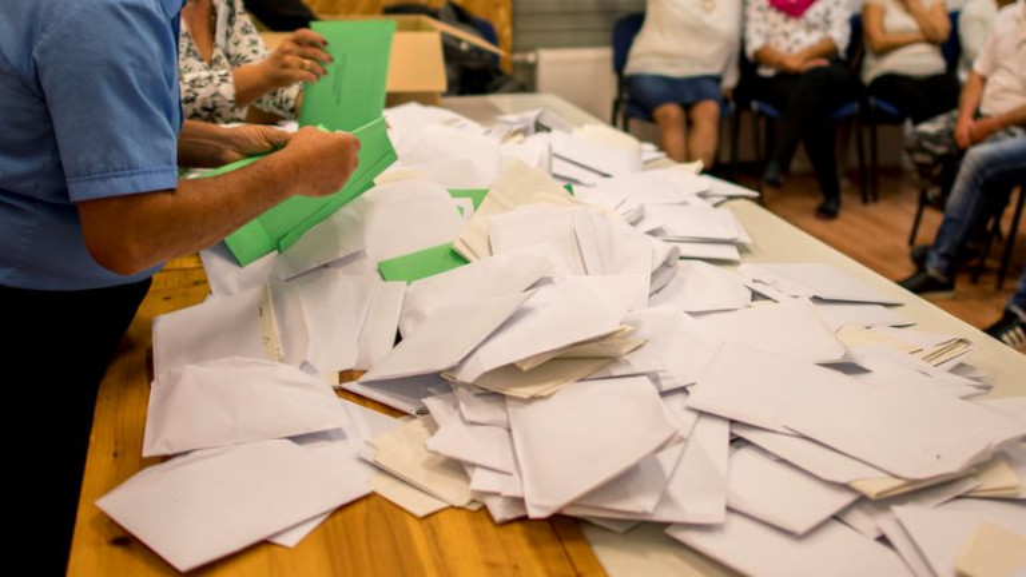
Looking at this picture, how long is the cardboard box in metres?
0.4
